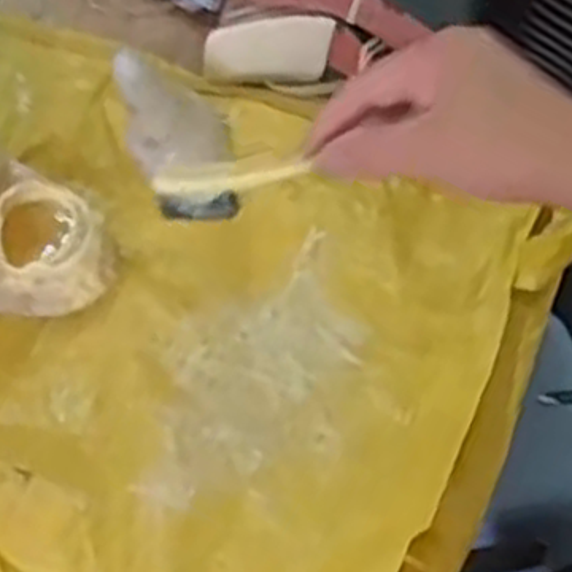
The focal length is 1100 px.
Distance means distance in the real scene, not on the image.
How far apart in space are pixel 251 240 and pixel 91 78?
0.170 metres

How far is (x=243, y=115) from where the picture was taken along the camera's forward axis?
0.805m

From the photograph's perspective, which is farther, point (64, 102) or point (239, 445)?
point (64, 102)

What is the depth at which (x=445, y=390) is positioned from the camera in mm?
694

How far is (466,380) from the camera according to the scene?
2.284 ft

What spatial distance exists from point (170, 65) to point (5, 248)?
0.202 m

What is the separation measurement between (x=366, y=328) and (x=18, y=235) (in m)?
0.240

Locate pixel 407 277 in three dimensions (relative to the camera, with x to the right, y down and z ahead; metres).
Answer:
(0.081, -0.005, 0.737)

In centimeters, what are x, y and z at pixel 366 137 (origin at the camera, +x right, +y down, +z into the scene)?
(3.5, -6.5, 48.8)

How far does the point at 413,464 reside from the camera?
0.666 m

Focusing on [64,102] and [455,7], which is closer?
[455,7]

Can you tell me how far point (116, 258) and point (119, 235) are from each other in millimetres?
16

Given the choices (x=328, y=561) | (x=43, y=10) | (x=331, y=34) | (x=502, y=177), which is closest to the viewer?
(x=502, y=177)

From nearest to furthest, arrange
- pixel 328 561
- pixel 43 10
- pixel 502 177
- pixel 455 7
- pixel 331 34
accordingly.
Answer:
pixel 502 177 → pixel 328 561 → pixel 455 7 → pixel 331 34 → pixel 43 10

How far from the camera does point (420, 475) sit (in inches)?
25.95

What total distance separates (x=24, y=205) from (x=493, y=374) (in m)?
0.329

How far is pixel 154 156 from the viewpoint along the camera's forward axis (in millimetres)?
764

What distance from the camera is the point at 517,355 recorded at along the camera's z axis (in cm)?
73.6

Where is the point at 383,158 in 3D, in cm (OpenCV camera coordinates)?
(4.3, -5.5, 48.6)

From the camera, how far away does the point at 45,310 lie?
75.2 centimetres

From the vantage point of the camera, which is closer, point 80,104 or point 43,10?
point 80,104

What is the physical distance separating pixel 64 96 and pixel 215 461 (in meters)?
0.310

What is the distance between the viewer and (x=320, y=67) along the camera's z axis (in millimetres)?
821
